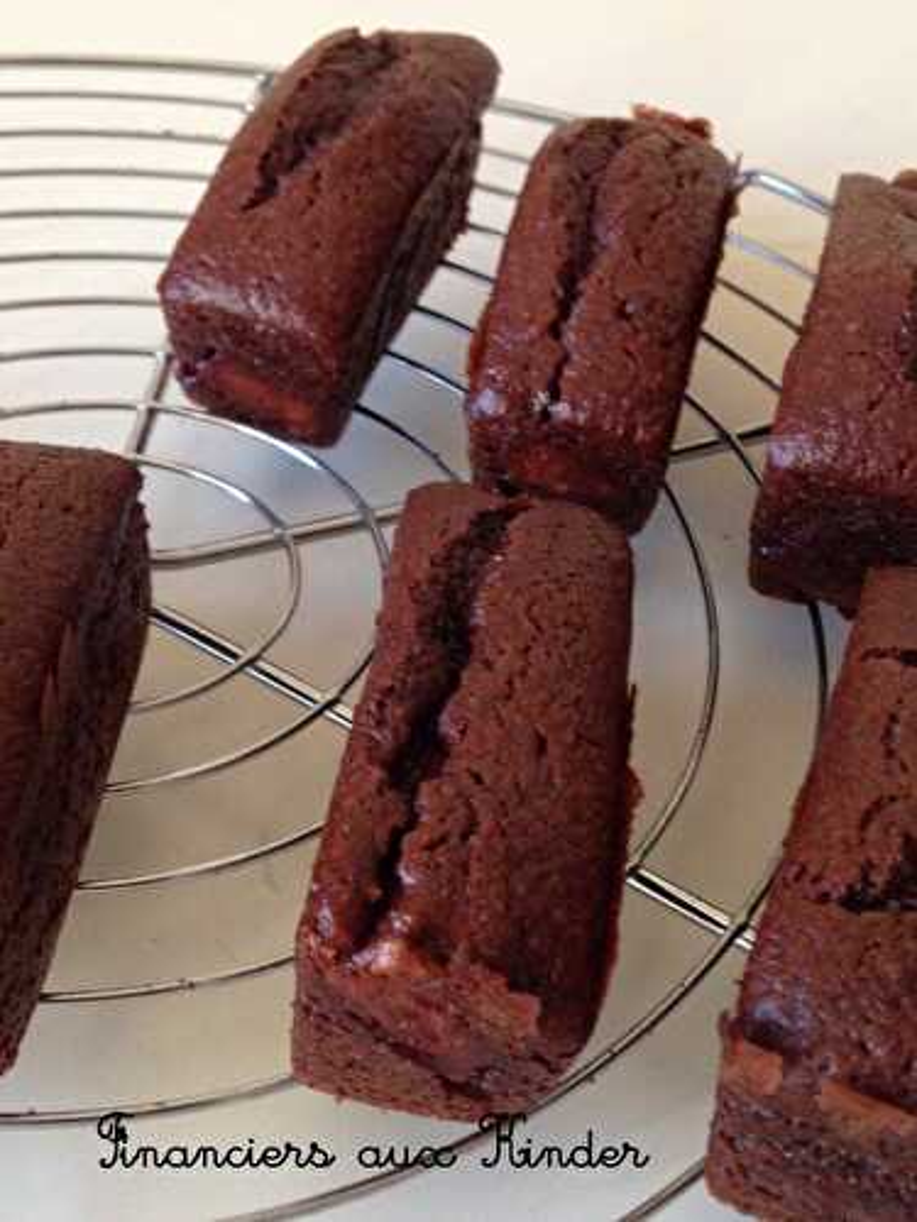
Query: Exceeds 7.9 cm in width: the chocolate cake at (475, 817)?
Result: No.
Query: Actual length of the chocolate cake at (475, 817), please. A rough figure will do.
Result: Around 8 cm.
